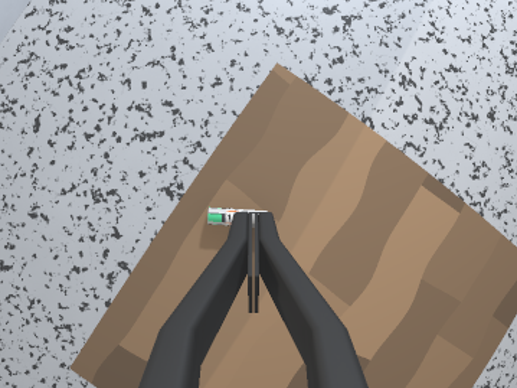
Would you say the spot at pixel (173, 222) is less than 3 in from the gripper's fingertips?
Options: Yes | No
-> No
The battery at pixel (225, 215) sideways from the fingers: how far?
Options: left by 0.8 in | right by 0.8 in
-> left by 0.8 in
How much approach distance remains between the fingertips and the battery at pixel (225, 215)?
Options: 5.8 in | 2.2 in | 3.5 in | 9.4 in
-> 5.8 in
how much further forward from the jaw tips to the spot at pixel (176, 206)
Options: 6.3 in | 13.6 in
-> 6.3 in
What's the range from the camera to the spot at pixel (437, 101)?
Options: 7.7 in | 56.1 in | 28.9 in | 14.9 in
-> 14.9 in
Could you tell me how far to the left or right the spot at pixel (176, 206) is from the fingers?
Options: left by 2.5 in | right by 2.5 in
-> left by 2.5 in
